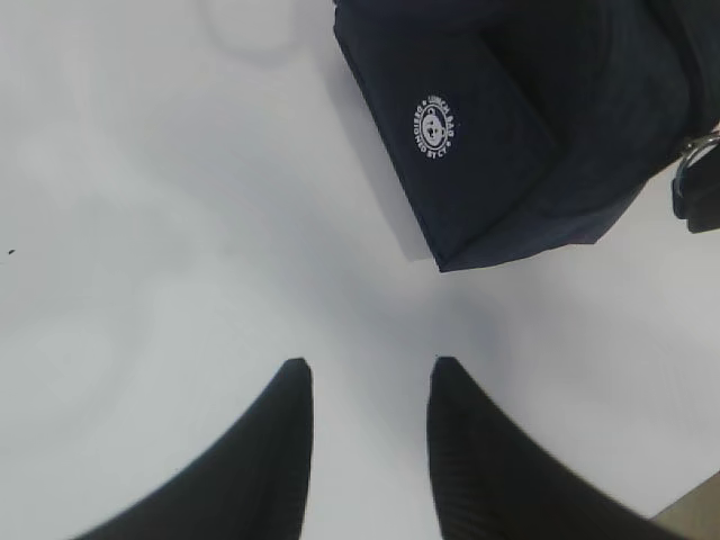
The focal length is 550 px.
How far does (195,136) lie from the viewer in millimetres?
398

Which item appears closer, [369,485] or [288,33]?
[369,485]

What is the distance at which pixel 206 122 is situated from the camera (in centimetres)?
40.3

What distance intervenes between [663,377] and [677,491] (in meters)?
0.069

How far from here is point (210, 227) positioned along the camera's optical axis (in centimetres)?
37.0

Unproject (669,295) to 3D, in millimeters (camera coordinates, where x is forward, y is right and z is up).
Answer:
(390, 216, -30)

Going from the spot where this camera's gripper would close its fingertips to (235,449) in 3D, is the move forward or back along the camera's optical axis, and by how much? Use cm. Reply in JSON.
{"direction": "back", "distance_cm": 3.7}

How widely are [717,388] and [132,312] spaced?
0.380 m

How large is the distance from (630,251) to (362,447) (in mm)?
236

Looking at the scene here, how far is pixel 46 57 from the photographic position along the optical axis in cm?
41.4

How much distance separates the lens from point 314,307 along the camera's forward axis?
0.355 metres

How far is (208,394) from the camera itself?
32.9 centimetres

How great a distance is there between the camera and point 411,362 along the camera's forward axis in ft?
1.140

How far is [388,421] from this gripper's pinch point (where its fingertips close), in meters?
0.224

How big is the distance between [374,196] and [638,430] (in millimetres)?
229

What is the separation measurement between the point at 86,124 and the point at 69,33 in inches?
3.42

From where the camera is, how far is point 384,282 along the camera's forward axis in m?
0.366

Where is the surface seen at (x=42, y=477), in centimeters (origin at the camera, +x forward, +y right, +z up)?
(30.4, -17.3, -12.3)

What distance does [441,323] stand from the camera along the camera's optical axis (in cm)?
35.9

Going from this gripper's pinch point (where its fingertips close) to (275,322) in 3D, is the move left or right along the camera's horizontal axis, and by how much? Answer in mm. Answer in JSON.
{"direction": "left", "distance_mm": 56}

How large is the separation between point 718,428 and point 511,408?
0.448 ft

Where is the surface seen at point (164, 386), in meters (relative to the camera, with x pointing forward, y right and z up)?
(0.329, -0.115, -0.080)

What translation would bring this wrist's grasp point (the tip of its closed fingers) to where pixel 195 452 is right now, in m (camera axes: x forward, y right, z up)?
(0.197, -0.096, -0.079)
